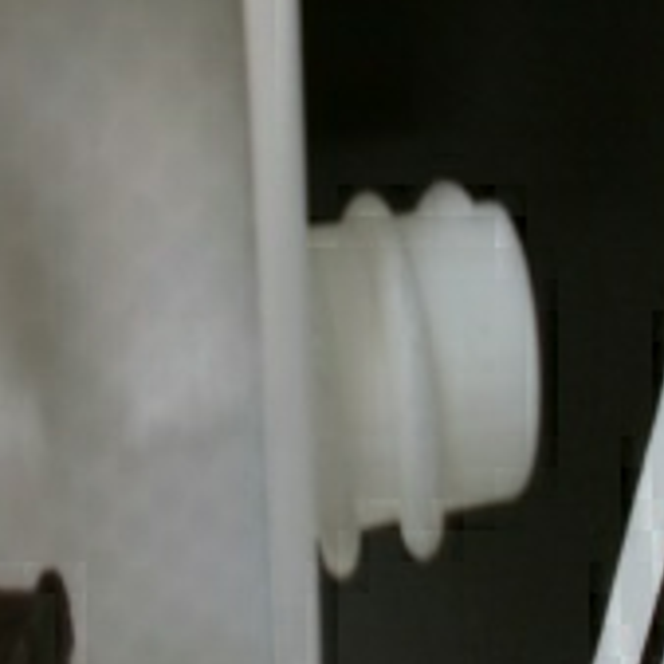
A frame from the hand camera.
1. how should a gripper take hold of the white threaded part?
close the fingers gently around its sides and keep the grip square so the raised threads don't make it slip.
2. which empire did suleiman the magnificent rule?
he ruled the ottoman empire in the 16th century.
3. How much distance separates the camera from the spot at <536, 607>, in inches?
5
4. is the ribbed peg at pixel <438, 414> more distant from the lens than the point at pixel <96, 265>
no
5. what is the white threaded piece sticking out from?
the side of a pale, flat-edged object
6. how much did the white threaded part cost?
can't tell from the photo
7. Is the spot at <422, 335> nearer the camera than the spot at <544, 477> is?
yes
